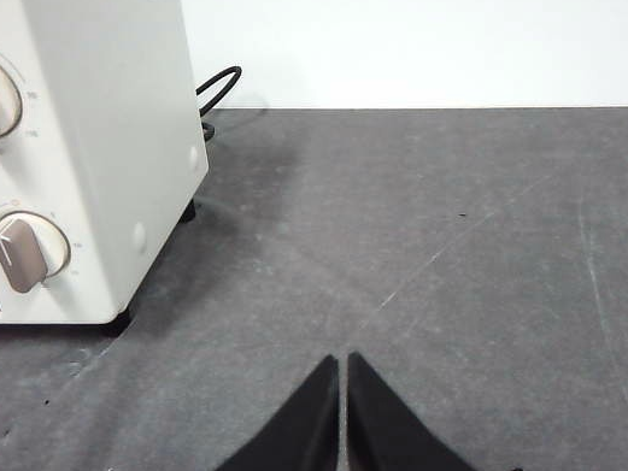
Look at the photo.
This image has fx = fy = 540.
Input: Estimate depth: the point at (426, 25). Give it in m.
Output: The camera is 0.638 metres from the point at (426, 25).
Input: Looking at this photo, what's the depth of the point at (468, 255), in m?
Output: The depth is 0.395 metres.
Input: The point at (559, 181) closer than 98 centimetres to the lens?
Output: Yes
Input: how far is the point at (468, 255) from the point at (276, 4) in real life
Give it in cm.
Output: Looks like 40.7 centimetres.
